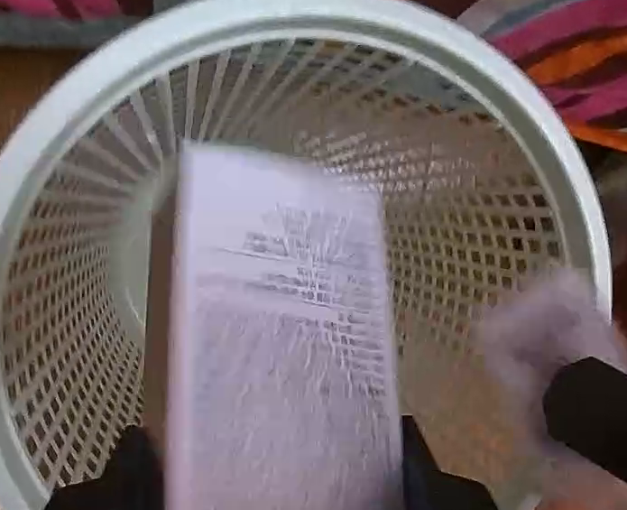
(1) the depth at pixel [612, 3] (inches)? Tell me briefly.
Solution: Pixel [612, 3] appears at a camera distance of 5.8 in.
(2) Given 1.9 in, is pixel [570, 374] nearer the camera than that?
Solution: no
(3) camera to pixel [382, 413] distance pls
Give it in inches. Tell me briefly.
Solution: In this image, the depth of pixel [382, 413] is roughly 4.0 in.
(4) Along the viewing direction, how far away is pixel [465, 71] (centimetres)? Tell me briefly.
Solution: Along the camera's viewing axis, pixel [465, 71] is 18.4 cm out.
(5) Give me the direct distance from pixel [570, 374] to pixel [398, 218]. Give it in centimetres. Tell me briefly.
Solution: The 3D distance between pixel [570, 374] and pixel [398, 218] comes to 23.3 cm.
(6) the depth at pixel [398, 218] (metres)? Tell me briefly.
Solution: Pixel [398, 218] has a depth from the camera of 0.330 m.
